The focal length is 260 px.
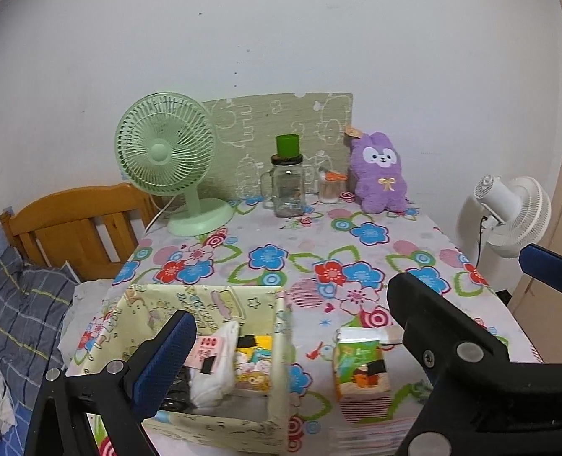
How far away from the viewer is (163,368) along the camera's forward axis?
3.03 inches

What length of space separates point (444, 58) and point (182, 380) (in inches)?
36.34

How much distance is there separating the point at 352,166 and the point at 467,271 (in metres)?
0.373

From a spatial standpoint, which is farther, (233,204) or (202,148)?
(233,204)

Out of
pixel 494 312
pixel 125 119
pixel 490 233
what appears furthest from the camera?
pixel 490 233

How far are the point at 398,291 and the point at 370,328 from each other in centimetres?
26.5

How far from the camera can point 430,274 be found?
15.24 inches

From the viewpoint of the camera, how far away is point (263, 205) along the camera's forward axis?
672 millimetres

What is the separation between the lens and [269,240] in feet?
1.717

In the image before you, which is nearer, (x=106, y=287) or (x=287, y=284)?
(x=287, y=284)

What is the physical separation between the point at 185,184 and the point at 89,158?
45.9cm

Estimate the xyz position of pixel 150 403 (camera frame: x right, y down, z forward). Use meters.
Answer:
(-0.045, 0.057, 0.063)

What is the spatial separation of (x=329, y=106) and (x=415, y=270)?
459mm

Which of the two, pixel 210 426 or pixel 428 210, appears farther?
pixel 428 210

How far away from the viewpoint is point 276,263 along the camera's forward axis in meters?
0.455

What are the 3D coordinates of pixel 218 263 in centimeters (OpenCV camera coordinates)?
(-11.7, 6.5, 46.9)

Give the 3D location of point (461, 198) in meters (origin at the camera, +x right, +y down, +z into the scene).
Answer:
(0.629, -0.111, 0.742)

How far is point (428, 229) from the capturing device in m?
0.513

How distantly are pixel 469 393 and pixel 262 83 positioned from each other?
0.683 metres

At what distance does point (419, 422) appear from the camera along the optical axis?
0.032 metres

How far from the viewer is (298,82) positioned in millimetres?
580

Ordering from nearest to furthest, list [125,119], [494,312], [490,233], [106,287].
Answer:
[494,312], [125,119], [106,287], [490,233]

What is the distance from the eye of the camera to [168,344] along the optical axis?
0.275ft
